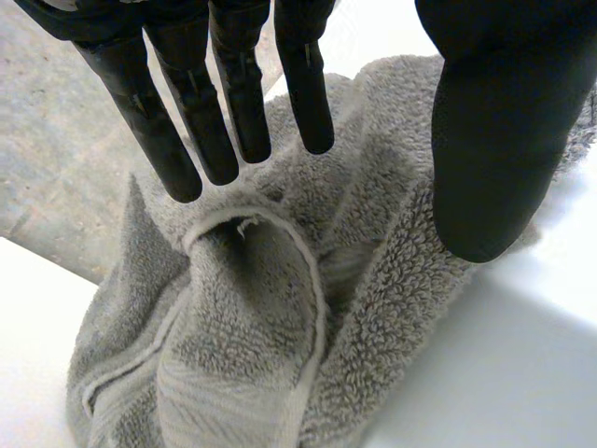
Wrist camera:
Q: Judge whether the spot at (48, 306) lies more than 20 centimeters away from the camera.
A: yes
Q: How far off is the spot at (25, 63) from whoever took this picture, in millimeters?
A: Estimated at 407 millimeters.
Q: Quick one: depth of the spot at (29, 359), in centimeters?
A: Its depth is about 27.0 centimeters.
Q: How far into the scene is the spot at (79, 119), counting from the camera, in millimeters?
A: It's about 442 millimeters away.
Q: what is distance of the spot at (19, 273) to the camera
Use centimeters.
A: I'd estimate 37.5 centimeters.
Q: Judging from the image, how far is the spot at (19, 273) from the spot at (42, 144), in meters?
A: I get 0.157 meters.
